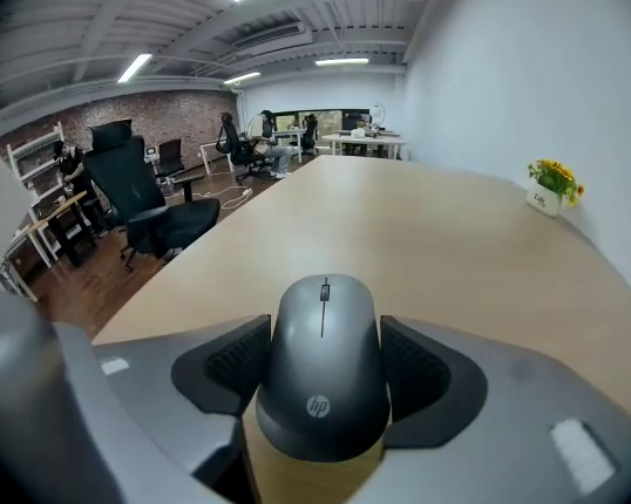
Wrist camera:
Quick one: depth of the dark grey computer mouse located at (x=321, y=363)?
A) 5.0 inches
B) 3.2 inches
B
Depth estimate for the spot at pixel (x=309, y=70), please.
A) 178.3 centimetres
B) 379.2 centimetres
B
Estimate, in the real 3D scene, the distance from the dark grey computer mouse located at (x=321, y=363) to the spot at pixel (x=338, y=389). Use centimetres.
1.5 centimetres
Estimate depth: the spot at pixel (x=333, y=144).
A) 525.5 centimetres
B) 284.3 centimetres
B
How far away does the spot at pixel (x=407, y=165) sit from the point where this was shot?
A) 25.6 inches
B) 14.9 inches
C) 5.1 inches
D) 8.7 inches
A
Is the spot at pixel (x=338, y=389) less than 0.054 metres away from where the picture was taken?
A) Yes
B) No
B
